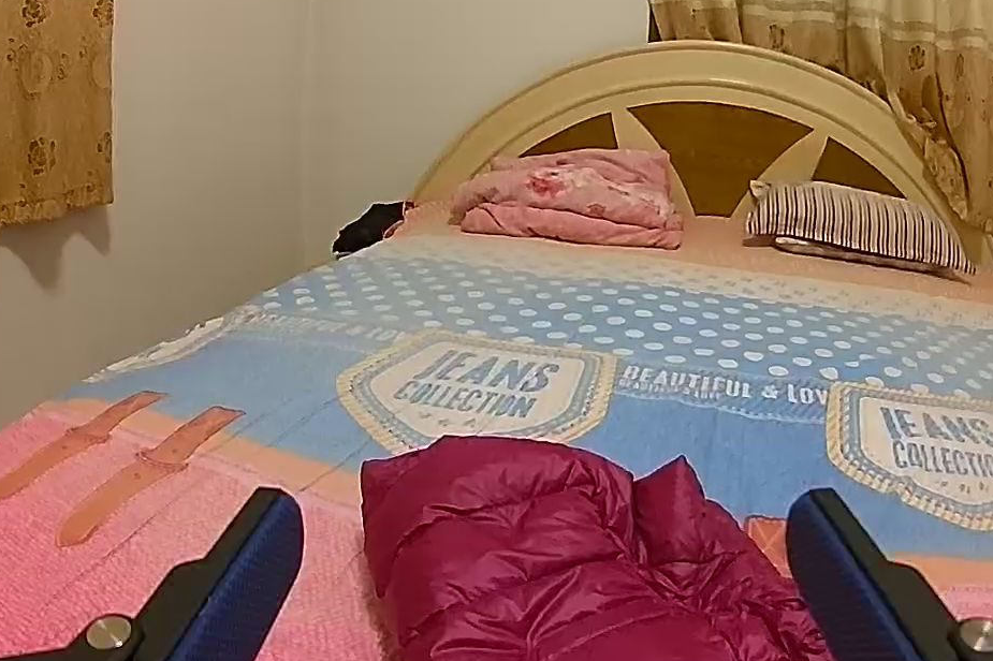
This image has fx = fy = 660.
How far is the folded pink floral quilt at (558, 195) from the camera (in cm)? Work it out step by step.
True span ≈ 55.0 cm
Opposite edges: (456, 191), (671, 200)
Span in the image = √((671 − 456)² + (200 − 191)²) = 215 px
Depth = focal length × true span ÷ span in the image = 660 × 55.0 ÷ 215 = 168.8 cm
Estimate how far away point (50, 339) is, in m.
1.266
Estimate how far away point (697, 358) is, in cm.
88.6
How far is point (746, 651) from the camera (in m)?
0.286
